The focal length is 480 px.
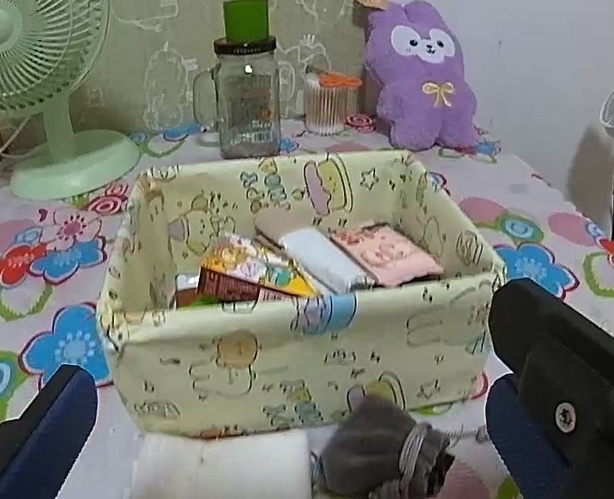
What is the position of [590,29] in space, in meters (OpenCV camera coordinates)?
(0.503, -0.381, 0.674)

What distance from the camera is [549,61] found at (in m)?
0.698

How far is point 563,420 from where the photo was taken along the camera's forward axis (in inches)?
2.60

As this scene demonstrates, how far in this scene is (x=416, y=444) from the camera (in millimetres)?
206

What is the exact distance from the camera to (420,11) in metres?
0.592

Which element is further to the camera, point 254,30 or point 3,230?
point 254,30

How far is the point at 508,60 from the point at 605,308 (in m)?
0.507

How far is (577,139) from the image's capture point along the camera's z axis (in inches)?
31.26

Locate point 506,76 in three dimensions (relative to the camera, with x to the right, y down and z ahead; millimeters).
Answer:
(329, -279, 702)

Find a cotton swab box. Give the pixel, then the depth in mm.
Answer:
[329, 101], 594 mm

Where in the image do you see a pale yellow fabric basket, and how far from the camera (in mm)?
(283,359), 215 mm

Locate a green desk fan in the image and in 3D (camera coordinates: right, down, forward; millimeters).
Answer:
(10, 54), at (-273, -179, 356)

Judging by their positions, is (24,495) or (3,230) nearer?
(24,495)

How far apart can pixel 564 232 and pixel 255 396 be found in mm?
352

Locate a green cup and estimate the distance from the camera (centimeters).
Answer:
(246,19), 47.6 centimeters

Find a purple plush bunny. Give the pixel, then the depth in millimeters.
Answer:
(420, 74), 555 millimeters

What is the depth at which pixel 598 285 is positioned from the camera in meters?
0.357

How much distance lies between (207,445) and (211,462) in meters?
0.012

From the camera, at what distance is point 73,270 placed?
37.6 cm

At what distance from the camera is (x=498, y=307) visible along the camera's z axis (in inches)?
3.86

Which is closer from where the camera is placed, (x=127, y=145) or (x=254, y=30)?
(x=254, y=30)

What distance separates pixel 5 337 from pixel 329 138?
44.8 centimetres

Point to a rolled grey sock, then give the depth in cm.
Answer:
[384,450], 21.2 cm
